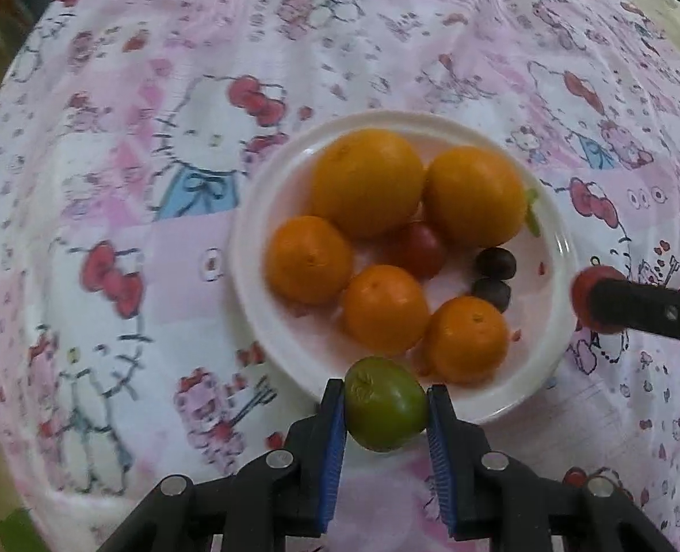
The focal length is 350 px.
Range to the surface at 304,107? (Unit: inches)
9.1 in
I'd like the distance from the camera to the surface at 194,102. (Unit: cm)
22.4 cm
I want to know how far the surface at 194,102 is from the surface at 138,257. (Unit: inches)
5.0 in
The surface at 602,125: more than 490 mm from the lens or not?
No
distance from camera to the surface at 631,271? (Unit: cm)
19.8 cm
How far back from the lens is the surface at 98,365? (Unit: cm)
14.2 cm
